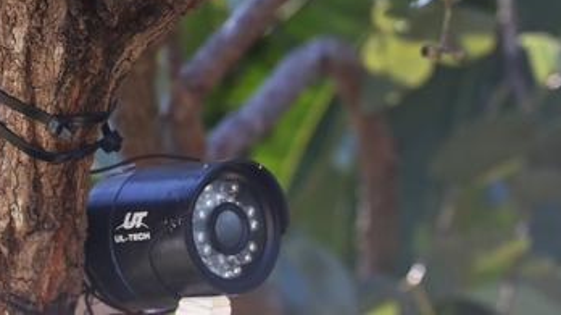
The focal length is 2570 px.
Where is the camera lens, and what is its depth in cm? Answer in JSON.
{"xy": [226, 228], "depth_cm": 114.4}
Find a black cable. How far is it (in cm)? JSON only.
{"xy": [20, 105], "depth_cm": 109.4}
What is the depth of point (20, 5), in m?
1.08
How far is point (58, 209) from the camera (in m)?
1.13
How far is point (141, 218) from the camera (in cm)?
114.3
